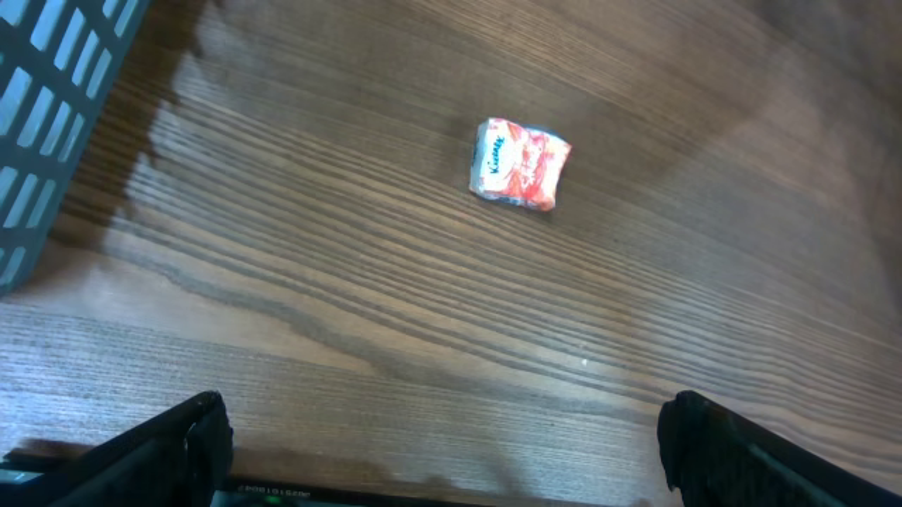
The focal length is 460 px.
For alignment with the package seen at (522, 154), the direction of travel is right.
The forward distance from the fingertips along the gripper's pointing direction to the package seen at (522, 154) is 10.3 in.
